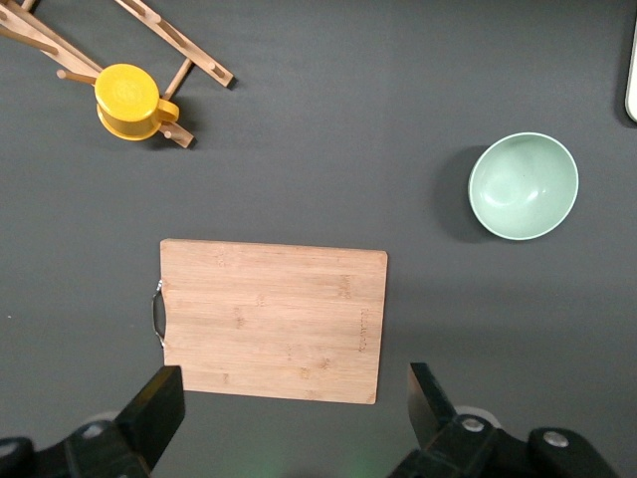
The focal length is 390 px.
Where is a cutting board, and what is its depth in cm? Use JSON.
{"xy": [269, 321], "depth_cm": 57.6}
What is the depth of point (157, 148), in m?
0.55
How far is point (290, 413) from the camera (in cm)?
61.2
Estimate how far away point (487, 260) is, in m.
0.55
